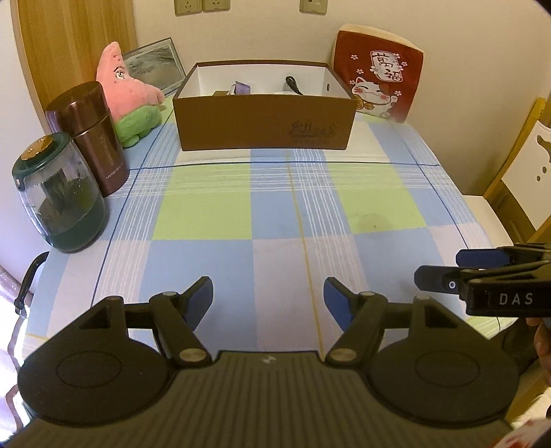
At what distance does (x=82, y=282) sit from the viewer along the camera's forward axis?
0.290m

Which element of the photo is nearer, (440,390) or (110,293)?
(440,390)

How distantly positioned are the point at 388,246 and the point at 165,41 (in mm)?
801

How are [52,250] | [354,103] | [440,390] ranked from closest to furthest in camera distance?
[440,390] → [52,250] → [354,103]

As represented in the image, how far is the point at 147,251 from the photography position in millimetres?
336

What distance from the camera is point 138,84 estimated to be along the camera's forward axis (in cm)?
44.4

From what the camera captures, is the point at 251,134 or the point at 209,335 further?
the point at 251,134

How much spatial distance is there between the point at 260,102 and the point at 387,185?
27.8 centimetres

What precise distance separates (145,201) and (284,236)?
0.788 feet

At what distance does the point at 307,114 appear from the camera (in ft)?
1.445

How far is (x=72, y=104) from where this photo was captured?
27.6 centimetres

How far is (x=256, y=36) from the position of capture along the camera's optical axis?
2.142 feet

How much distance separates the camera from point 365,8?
570mm

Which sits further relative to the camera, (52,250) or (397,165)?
(397,165)

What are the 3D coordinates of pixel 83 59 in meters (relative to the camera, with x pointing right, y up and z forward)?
(-0.392, 0.339, 0.355)

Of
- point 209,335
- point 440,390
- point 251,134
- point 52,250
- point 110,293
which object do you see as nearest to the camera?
point 440,390

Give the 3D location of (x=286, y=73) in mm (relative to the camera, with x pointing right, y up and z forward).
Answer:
(48, 379, 591)

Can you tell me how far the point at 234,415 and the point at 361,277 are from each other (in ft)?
1.019

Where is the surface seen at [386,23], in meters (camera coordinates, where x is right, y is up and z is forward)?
(0.396, 0.652, 0.603)

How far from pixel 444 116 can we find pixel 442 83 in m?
0.173

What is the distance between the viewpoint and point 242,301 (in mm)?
296

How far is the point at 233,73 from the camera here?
1.915 feet

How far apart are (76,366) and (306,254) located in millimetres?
316
